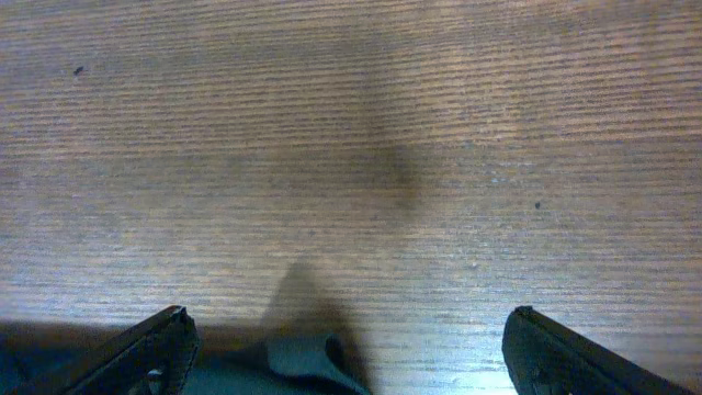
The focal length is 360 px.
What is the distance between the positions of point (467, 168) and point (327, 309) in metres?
0.08

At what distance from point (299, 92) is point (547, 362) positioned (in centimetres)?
12.0

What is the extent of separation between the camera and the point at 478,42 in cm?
13.7

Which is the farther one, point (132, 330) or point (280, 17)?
point (280, 17)

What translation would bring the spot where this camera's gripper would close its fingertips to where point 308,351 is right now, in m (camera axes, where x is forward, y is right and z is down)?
(0.043, -0.015, 0.025)

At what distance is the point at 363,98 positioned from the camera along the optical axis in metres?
0.14

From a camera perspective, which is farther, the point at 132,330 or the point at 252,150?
the point at 252,150

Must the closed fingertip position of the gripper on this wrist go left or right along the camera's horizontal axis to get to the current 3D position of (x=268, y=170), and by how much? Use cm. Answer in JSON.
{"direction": "left", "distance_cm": 3.2}

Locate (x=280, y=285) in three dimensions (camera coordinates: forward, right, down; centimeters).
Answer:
(14.6, -2.8, 3.7)

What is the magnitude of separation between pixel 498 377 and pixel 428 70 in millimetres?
124

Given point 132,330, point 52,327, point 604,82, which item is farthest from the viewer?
point 52,327

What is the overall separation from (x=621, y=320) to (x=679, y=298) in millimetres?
22

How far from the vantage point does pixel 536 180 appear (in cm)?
13.7

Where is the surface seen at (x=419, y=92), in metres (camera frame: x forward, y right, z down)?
(0.140, 0.028, -0.041)

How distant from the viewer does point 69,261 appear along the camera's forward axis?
0.15m

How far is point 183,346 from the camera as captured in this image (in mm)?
92

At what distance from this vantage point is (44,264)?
15.4 cm

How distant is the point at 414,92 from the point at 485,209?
0.175ft

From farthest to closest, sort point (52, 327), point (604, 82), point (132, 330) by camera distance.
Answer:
point (52, 327) → point (604, 82) → point (132, 330)

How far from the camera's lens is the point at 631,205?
13.4cm

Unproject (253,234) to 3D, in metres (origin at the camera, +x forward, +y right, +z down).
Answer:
(0.146, -0.039, 0.016)

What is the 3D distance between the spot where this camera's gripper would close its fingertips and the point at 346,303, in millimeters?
50

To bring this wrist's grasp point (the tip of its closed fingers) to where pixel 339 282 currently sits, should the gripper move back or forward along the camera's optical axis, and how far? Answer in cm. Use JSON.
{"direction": "forward", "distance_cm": 4.9}

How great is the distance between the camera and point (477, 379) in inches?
5.55

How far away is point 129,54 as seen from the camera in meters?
0.15

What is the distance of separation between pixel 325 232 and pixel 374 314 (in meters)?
0.04
